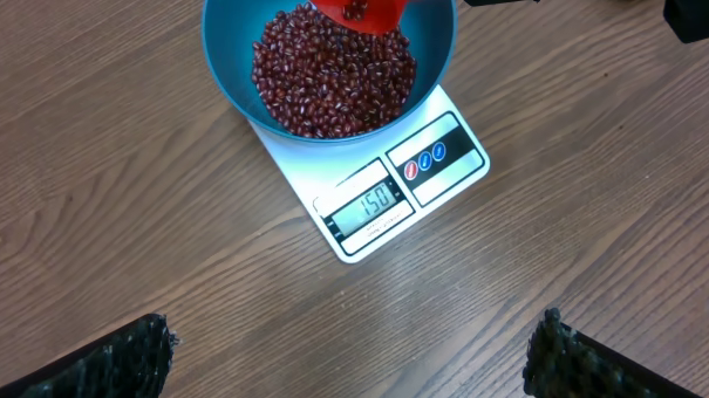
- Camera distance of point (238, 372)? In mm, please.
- 313 millimeters
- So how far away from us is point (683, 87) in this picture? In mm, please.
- 344 millimeters
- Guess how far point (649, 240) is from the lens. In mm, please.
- 326 millimeters
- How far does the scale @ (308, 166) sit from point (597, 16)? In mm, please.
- 307 millimeters
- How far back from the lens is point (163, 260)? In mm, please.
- 328 millimeters
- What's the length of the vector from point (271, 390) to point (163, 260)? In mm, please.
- 143 millimeters
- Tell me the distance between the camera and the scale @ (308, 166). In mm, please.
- 314 millimeters
